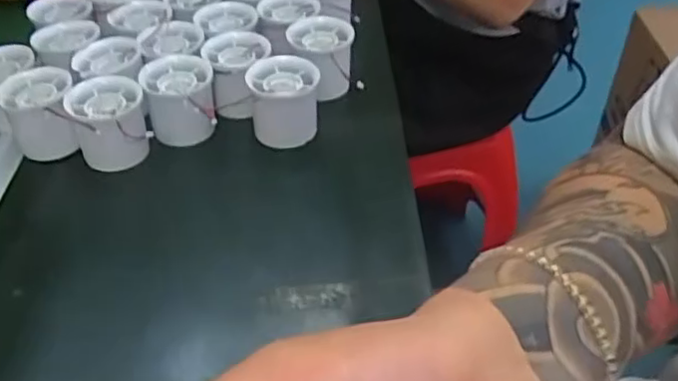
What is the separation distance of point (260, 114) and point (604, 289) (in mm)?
292

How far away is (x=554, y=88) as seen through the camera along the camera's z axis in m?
1.035

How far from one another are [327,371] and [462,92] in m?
0.719

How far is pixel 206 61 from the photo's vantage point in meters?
0.518

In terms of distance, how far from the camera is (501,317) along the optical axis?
24.8cm

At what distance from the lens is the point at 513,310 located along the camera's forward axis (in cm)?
25.8

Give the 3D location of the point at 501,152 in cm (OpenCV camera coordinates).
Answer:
(25.1, -6.0, 103.3)

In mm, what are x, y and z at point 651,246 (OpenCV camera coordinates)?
(145, 26, 313)

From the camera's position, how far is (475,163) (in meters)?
1.019

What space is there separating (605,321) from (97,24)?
47.1cm

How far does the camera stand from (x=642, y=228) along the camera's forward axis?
31.6 cm

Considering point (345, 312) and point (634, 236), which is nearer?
point (634, 236)

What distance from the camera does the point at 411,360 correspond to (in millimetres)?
222

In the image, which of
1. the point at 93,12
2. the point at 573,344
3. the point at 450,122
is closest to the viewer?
the point at 573,344

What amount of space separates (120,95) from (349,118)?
186 millimetres

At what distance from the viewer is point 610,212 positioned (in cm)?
32.0

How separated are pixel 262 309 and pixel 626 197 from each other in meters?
0.211

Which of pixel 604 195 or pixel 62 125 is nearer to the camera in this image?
pixel 604 195

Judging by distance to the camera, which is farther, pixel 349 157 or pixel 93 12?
pixel 93 12

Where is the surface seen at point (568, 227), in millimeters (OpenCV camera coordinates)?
(107, 17, 311)

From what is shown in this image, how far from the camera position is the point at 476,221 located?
57.15 inches

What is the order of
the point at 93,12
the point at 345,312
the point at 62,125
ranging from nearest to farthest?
the point at 345,312 → the point at 62,125 → the point at 93,12

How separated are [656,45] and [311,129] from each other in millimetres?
939
